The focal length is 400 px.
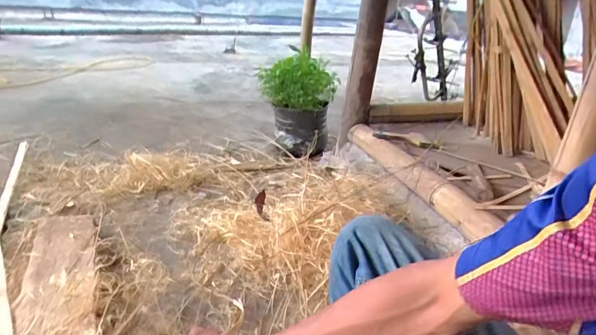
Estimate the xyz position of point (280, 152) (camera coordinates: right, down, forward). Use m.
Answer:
(-0.072, -0.060, 1.626)

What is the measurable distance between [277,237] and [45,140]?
1204mm

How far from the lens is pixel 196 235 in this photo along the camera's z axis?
104.4 centimetres

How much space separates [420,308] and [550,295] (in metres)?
0.124

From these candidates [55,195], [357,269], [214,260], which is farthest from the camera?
[55,195]

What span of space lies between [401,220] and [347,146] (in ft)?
1.419

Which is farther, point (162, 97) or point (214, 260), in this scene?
point (162, 97)

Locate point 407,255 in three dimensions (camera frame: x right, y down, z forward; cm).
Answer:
(13.6, 11.0, 49.4)

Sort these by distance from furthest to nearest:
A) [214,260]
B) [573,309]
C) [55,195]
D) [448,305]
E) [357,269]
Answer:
[55,195]
[214,260]
[357,269]
[448,305]
[573,309]

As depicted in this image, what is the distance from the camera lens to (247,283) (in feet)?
2.988

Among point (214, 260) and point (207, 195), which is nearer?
point (214, 260)

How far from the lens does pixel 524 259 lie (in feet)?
0.925

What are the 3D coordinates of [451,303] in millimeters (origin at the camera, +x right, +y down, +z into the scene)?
(133, 118, 345)

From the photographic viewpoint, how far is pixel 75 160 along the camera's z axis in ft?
4.614

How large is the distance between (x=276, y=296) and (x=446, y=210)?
459mm

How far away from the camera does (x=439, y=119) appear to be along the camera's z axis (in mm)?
1492

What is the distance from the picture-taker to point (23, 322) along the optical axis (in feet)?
2.165

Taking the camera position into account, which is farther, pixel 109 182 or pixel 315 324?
pixel 109 182

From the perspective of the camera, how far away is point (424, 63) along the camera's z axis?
1460mm

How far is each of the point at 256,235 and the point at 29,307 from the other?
19.33 inches

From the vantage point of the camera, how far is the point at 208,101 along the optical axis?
2.254m

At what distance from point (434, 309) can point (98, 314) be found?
571 mm

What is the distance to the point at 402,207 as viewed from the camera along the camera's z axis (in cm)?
108.0
